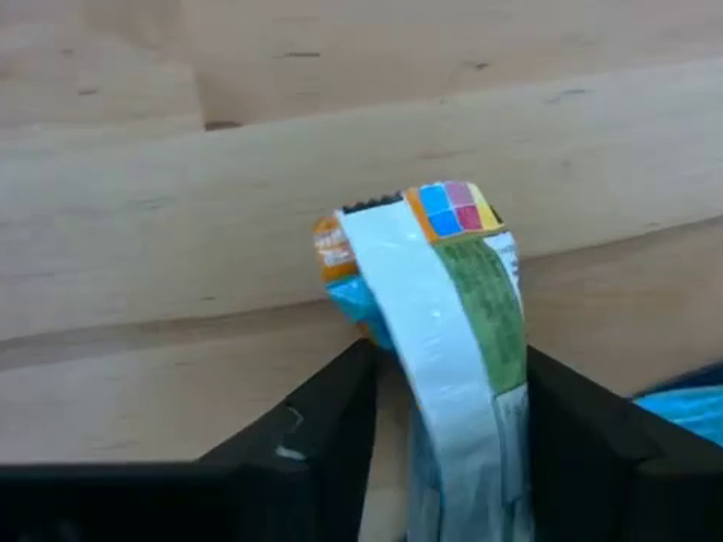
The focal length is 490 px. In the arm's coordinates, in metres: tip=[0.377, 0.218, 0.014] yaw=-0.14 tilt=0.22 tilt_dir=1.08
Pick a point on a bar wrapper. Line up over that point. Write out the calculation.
Bar wrapper: at (446, 325)
Spot straight below the gripper: (441, 360)
Gap right in the image ≈ -0.003 m
Gap up in the image ≈ 0.014 m
Image right, in the arm's axes = (cos(yaw), sin(yaw)) = (cos(-0.14), sin(-0.14)) = (0.990, -0.140)
Image up, in the arm's axes = (-sin(yaw), cos(yaw)) = (0.140, 0.990)
Move = gap right · image right + gap up · image up = -0.003 · (0.990, -0.140) + 0.014 · (0.140, 0.990) = (-0.001, 0.014) m
New position = tip + move = (0.377, 0.218) + (-0.001, 0.014) = (0.376, 0.232) m
Length of the move = √((-0.001)² + 0.014²) = 0.014 m
Lined up to begin with (within 0.02 m)? 0.014 < 0.02, so yes
